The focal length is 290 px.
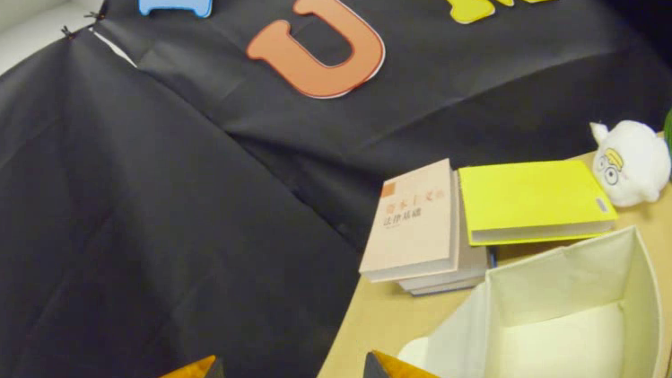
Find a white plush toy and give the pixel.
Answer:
[630, 163]

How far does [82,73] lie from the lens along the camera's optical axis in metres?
0.590

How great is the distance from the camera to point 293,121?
772mm

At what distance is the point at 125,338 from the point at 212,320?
26.9cm

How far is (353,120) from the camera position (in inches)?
28.43

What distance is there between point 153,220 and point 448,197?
714 millimetres

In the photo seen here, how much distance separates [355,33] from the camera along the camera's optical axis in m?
0.562

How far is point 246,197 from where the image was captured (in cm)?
83.9

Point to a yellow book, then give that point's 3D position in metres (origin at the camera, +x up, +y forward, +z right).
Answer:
(531, 198), at (0.001, 0.410, 0.336)

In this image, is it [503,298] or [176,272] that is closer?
[503,298]

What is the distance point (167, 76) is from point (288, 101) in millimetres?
426

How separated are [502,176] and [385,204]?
0.857 ft

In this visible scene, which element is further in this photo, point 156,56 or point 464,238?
point 156,56

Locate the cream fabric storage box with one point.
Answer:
[562,331]

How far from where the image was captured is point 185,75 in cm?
74.1

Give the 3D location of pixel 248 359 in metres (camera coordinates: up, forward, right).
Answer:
(-0.573, 0.685, -0.247)

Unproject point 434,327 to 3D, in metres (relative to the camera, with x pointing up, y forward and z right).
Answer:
(-0.257, 0.420, 0.179)

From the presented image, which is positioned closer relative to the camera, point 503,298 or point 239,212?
point 503,298

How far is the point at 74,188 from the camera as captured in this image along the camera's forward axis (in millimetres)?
537

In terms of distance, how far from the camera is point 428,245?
1.428ft
